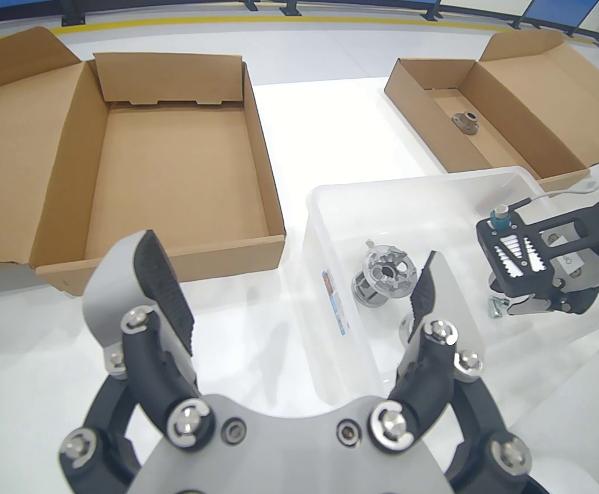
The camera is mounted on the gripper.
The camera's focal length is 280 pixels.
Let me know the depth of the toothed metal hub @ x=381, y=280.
281 mm
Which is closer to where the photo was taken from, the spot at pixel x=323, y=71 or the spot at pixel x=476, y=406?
The spot at pixel x=476, y=406
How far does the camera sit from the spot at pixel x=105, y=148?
346 mm
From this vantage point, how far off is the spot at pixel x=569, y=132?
480 mm
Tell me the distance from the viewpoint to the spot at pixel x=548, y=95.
519 mm
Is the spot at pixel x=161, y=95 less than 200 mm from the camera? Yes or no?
No
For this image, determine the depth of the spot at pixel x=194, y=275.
282 mm
